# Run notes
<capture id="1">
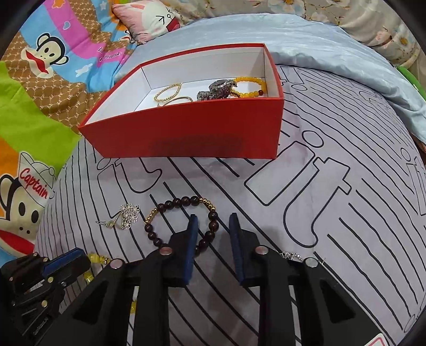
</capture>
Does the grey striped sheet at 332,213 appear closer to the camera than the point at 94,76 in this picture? yes
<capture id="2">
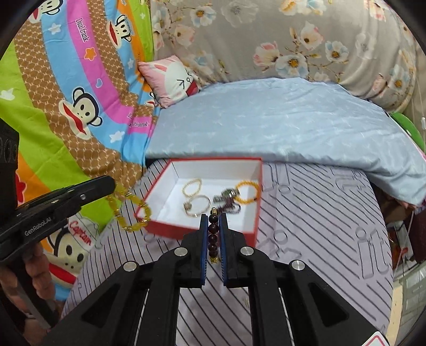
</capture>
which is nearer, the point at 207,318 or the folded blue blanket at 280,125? point at 207,318
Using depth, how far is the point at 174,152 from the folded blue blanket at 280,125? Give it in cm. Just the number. 35.1
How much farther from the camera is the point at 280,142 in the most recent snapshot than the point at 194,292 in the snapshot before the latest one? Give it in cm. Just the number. 31.3
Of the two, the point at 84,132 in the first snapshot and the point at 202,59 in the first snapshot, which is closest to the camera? point at 84,132 in the first snapshot
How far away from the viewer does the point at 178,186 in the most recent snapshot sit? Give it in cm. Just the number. 42.4
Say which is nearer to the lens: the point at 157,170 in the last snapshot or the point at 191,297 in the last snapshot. point at 191,297 in the last snapshot
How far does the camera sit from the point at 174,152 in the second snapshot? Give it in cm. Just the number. 49.5
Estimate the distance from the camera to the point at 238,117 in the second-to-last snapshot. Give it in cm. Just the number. 11.2
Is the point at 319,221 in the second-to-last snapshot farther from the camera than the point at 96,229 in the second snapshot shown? no
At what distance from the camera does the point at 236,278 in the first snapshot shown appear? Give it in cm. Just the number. 10.5
